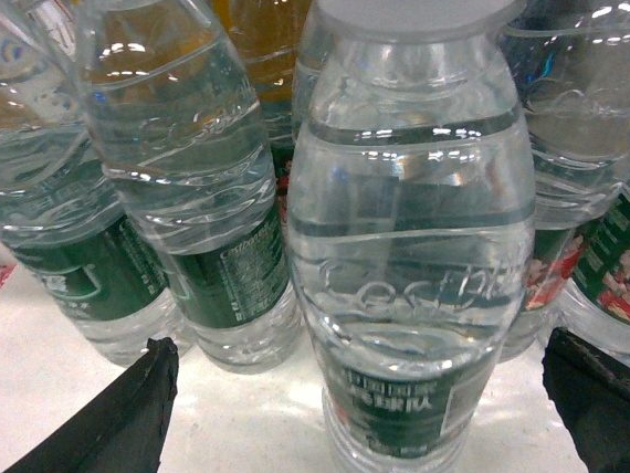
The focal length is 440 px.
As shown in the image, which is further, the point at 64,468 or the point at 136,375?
the point at 136,375

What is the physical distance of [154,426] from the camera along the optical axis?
8.6cm

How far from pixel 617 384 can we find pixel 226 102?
12.7 cm

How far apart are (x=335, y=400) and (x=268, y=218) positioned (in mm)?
80

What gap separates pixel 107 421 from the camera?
0.236 feet

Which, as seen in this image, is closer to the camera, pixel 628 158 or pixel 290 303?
pixel 628 158

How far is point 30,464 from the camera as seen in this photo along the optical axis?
6.3cm

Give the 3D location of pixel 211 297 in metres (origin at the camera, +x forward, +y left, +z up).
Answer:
(0.188, 0.044, -0.026)

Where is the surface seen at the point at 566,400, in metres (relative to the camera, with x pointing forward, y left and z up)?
(0.093, -0.054, -0.035)

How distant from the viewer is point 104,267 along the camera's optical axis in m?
0.19

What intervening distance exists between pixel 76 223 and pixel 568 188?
0.593 feet

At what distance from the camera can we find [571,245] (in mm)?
167

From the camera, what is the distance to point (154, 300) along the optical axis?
0.22m

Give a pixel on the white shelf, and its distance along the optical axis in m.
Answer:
[243,439], 0.228 m

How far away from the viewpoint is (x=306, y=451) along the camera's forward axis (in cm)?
22.2

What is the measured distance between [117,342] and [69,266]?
65mm

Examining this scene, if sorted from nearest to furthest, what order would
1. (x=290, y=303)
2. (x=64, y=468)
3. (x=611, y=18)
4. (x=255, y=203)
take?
(x=64, y=468), (x=611, y=18), (x=255, y=203), (x=290, y=303)

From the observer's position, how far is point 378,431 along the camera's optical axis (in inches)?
4.57
